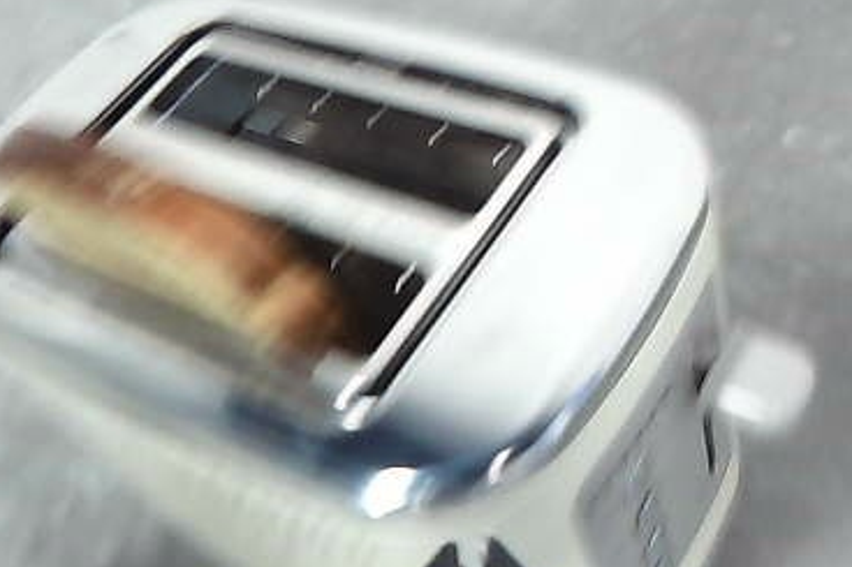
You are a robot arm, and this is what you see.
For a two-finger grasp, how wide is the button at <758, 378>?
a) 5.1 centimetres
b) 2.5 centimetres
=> b) 2.5 centimetres
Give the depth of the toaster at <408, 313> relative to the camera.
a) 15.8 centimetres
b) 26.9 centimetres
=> b) 26.9 centimetres
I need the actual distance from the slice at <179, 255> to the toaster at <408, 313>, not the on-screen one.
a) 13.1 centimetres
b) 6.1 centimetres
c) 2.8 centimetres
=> b) 6.1 centimetres
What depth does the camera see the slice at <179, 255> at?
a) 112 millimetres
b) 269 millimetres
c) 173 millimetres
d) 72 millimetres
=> b) 269 millimetres
